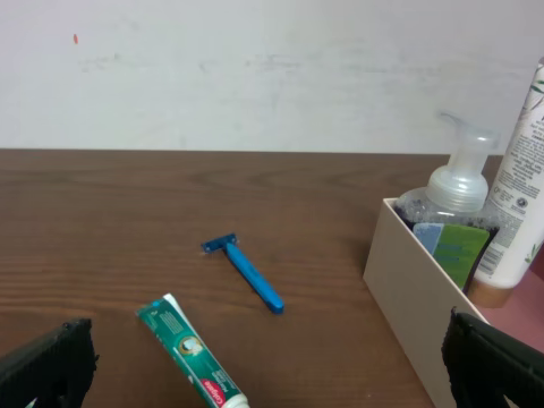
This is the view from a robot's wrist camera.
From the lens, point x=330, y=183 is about 54 cm away.
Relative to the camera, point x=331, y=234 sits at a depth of 43 cm.
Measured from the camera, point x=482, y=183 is 28 cm away.
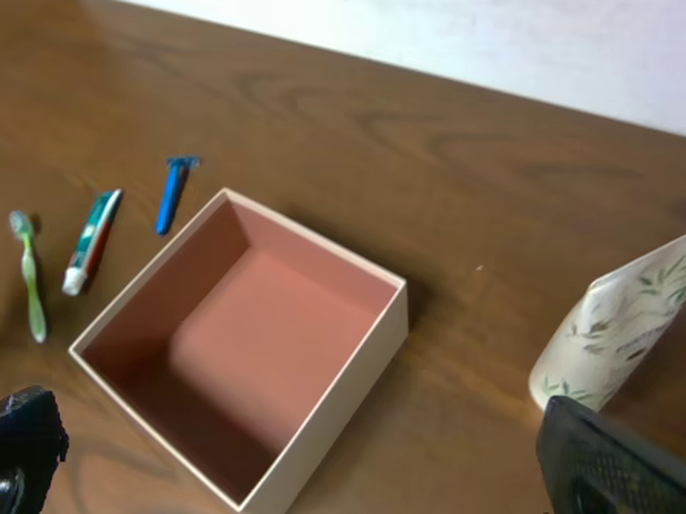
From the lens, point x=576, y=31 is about 49 cm away.
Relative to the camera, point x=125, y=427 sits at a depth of 43 cm.
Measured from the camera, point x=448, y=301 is 46 cm away.
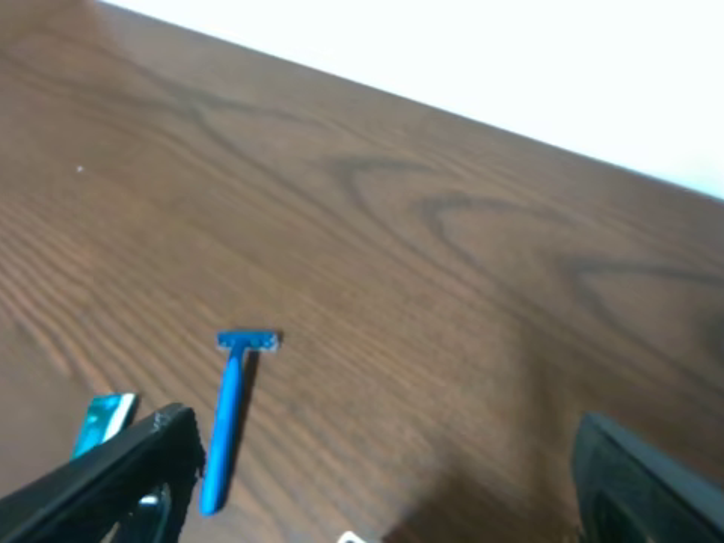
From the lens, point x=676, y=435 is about 27 cm away.
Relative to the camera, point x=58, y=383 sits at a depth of 36 cm.
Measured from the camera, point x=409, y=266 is 36 cm away.
